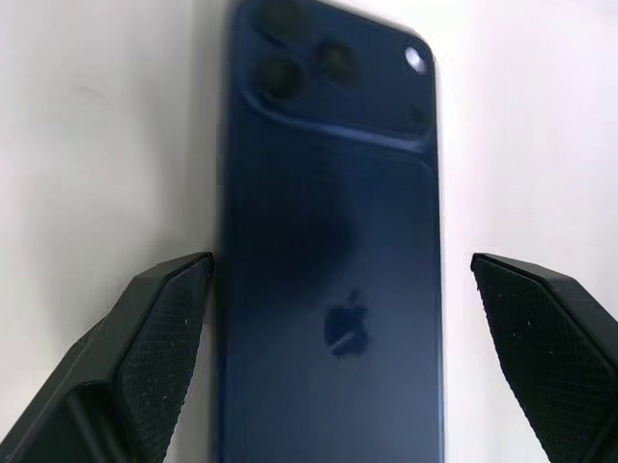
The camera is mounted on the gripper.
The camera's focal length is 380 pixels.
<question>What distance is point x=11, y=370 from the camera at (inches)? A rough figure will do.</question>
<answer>Around 3 in.</answer>
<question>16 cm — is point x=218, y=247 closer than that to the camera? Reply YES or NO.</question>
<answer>YES.</answer>
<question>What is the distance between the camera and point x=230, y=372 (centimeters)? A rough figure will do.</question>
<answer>Around 9 cm.</answer>
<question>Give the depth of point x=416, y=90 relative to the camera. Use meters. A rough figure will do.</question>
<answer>Around 0.12 m.</answer>
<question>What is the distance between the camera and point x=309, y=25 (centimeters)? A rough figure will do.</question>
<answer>Around 10 cm.</answer>
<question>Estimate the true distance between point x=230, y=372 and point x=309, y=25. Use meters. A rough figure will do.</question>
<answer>Around 0.09 m.</answer>
